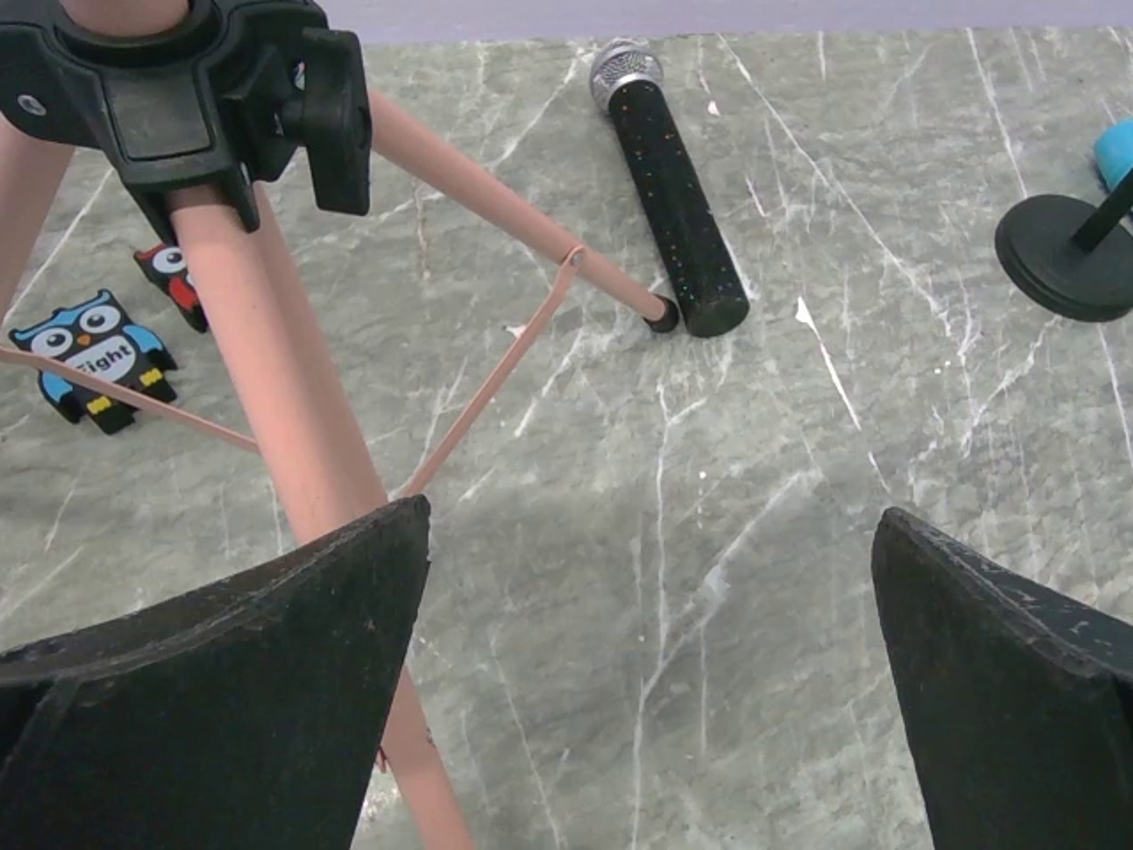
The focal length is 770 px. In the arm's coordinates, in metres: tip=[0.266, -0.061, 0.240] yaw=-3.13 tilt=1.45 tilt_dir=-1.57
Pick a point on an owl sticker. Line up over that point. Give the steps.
Owl sticker: pixel (158, 264)
Spot straight below the gripper: (583, 739)
Offset right in the image ~ -0.247 m
Offset up in the image ~ 0.223 m
Image right, in the arm's axes = (cos(yaw), sin(yaw)) = (cos(-3.13), sin(-3.13)) = (-1.000, -0.012)
Image up, in the arm's axes = (-sin(yaw), cos(yaw)) = (0.012, -1.000)
Move = offset right * image right + offset up * image up = -0.247 * (-1.000, -0.012) + 0.223 * (0.012, -1.000) = (0.250, -0.220) m
Goal = tip + move = (0.266, -0.061) + (0.250, -0.220) = (0.516, -0.281) m
Length of the move = sqrt(0.250**2 + (-0.220)**2) = 0.333 m
Lined up before moving (within 0.02 m)? 0.333 >= 0.02, so no
